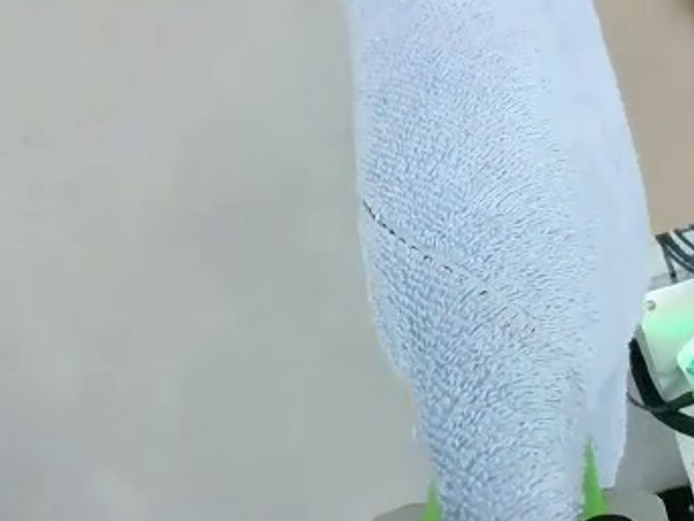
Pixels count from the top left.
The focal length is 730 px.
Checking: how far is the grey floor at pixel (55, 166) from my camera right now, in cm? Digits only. 171.4
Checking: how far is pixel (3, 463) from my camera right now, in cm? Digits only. 230.3
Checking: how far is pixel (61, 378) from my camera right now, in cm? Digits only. 202.1
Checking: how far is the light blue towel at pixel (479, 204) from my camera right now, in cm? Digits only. 13.0
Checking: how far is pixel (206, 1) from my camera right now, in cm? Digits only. 143.2
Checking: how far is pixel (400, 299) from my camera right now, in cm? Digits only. 13.1
